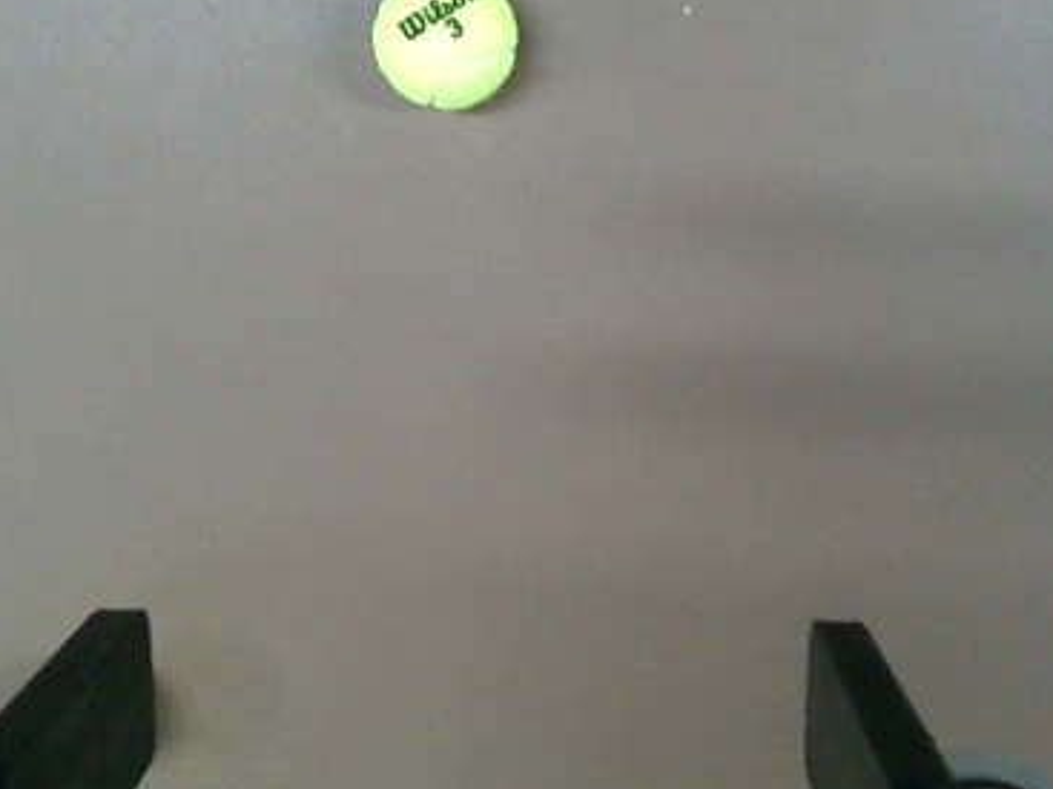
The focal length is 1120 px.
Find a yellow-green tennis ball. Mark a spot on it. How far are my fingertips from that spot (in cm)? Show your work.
Where the fingertips would meet: at (481, 682), depth ≈ 16.4 cm
Yellow-green tennis ball: at (443, 35), depth ≈ 51.3 cm
Ahead = object depth − fingertip depth = 51.3 − 16.4 = 34.9 cm
Right of the fingertips ≈ -3.9 cm
Down from the fingertips ≈ -16.6 cm
Straight-line distance = √(ahead² + right² + down²) = √(34.9² + (-3.9)² + (-16.6)²) = 38.8 cm
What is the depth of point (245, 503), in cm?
61.4
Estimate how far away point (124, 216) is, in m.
0.586
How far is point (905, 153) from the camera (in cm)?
58.6
